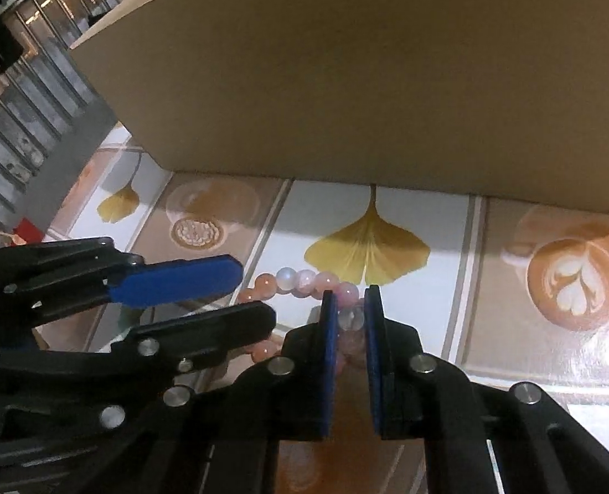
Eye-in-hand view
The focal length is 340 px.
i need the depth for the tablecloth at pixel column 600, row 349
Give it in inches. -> 3.3 in
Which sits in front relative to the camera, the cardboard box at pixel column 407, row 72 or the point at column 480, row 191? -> The cardboard box at pixel column 407, row 72
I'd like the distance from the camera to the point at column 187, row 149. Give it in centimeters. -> 18.7 cm
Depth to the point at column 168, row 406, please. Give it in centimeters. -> 7.0 cm
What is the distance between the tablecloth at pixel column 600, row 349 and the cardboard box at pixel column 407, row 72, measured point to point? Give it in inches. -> 4.7 in
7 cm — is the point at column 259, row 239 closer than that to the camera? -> No
